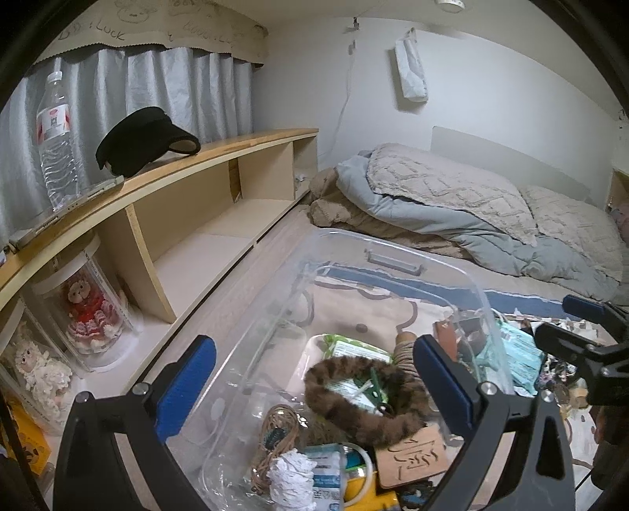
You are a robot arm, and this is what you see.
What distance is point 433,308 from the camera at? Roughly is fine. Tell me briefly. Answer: 48 cm.
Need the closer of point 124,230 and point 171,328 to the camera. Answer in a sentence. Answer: The nearer one is point 124,230.
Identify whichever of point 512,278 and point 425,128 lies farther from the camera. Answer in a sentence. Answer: Point 425,128 is the farther one.
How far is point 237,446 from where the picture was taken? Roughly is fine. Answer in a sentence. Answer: The camera is 25 cm from point 237,446.
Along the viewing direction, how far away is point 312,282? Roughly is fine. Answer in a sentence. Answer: It's about 52 cm away.
